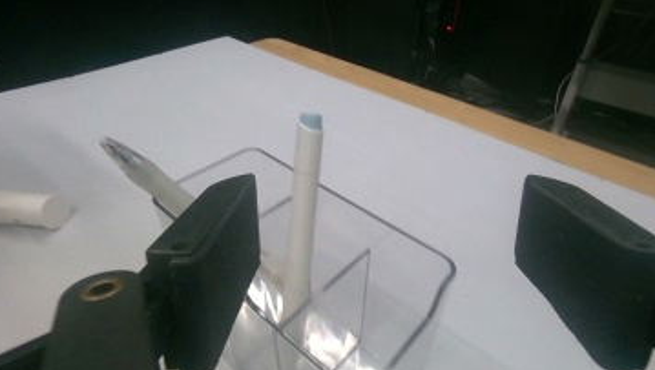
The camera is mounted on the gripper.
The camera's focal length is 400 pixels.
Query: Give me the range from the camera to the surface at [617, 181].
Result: The camera is 396 mm from the surface at [617, 181].
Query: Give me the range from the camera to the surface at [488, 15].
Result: The camera is 1829 mm from the surface at [488, 15].
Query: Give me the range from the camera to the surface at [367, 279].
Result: The camera is 198 mm from the surface at [367, 279].
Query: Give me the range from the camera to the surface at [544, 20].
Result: The camera is 1618 mm from the surface at [544, 20].
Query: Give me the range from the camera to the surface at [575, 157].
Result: The camera is 430 mm from the surface at [575, 157].
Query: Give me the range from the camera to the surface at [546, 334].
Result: The camera is 242 mm from the surface at [546, 334].
